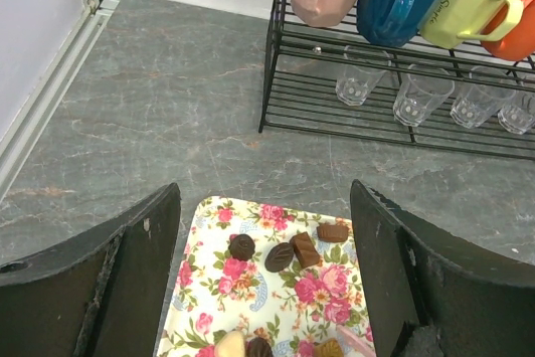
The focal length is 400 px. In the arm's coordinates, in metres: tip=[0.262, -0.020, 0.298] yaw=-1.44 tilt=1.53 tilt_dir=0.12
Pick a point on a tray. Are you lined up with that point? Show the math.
Tray: at (294, 308)
Spot straight below the gripper: (225, 338)
Error right in the picture ≈ 0.069 m
Error up in the picture ≈ 0.032 m
Picture right, in the arm's axes = (cos(yaw), sin(yaw)) = (cos(-1.44), sin(-1.44)) = (0.130, -0.991)
Picture up, in the arm's axes = (-sin(yaw), cos(yaw)) = (0.991, 0.130)
Move = error right × picture right + error up × picture up = 0.069 × (0.130, -0.991) + 0.032 × (0.991, 0.130) = (0.041, -0.064) m
Goal = tip + move = (0.262, -0.020) + (0.041, -0.064) = (0.303, -0.084) m
Distance to move = √(0.041² + (-0.064)²) = 0.076 m
Lined up (within 0.02 m)? 0.076 ≥ 0.02, so no
